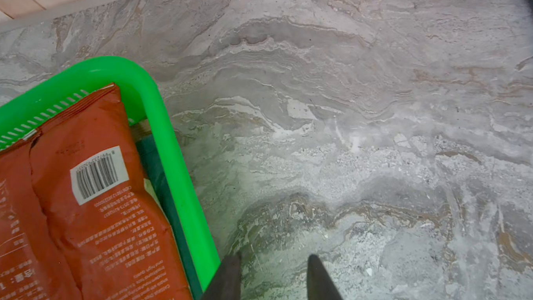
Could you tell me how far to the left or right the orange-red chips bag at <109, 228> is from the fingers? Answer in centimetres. left by 14.3 centimetres
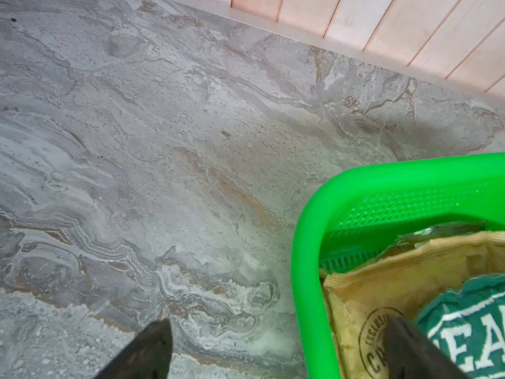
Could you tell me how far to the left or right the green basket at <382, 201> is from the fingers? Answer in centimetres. right by 8.0 centimetres
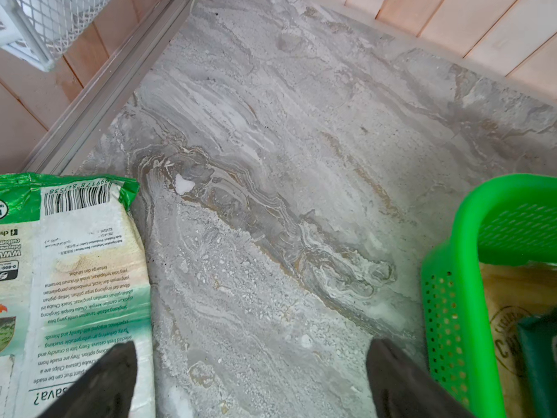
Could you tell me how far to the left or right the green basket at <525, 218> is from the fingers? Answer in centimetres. right by 22.2 centimetres
